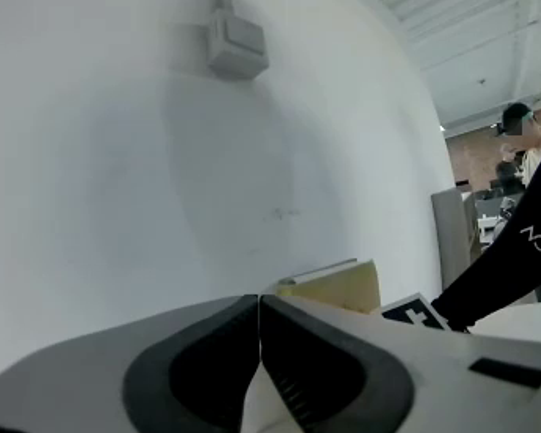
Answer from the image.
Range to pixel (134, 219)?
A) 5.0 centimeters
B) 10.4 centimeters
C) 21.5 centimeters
C)
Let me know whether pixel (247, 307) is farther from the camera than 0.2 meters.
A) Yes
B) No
B)
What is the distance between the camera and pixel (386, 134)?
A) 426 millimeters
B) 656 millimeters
B)
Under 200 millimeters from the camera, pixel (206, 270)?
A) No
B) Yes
A)
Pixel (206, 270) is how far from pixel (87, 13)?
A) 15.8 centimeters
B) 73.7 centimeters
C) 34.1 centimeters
C)
